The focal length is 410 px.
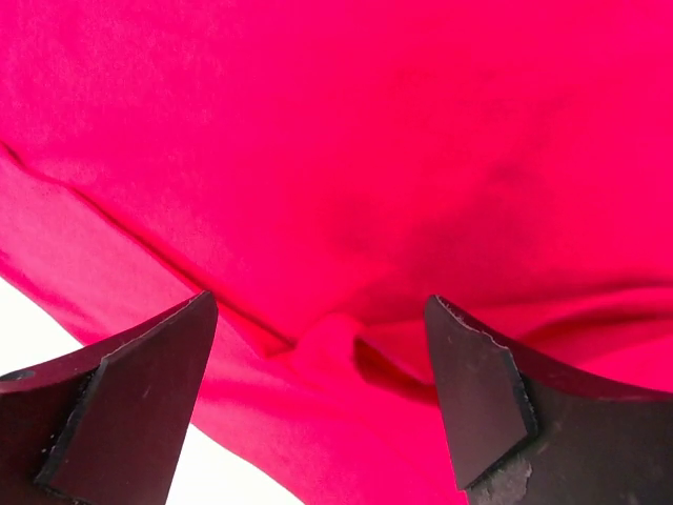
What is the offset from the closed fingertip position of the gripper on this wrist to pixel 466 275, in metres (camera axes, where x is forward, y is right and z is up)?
(0.024, 0.061, 0.010)

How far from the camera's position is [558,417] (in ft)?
0.202

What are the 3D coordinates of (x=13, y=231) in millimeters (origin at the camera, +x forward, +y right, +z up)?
(291, -231, 19)

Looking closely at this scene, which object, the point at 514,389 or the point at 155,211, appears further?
the point at 155,211

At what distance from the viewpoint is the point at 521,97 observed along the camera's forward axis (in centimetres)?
14.8

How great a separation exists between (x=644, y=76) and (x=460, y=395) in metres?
0.119

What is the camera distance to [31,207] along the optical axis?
274mm

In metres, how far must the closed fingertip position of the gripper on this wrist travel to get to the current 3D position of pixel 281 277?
0.069

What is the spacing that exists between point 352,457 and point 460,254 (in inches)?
5.31

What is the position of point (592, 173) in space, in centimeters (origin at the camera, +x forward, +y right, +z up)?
(14.6, 9.2, 3.1)

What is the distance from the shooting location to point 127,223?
0.809ft

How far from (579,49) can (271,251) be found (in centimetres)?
15.3

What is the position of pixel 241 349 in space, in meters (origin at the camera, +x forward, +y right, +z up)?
(0.233, -0.054, -0.052)

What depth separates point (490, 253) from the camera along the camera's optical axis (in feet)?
0.547

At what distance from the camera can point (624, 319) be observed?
0.156 meters

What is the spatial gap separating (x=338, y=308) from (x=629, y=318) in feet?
0.400

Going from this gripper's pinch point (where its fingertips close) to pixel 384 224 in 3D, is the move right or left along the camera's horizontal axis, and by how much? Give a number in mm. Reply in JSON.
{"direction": "right", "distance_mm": 27}

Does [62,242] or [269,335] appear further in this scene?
[62,242]

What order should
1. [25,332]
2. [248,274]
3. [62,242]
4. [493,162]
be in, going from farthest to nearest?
1. [25,332]
2. [62,242]
3. [248,274]
4. [493,162]

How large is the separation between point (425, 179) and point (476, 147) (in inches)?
0.92

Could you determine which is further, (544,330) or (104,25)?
(104,25)

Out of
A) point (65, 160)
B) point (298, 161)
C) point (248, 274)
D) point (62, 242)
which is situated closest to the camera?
point (298, 161)

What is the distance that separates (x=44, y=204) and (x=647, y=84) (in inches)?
12.75

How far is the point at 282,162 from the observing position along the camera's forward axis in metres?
0.194

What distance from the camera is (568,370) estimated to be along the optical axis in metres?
0.082

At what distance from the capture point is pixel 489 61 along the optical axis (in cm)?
14.8

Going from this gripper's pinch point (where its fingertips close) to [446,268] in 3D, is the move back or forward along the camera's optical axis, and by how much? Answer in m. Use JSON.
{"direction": "forward", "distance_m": 0.026}
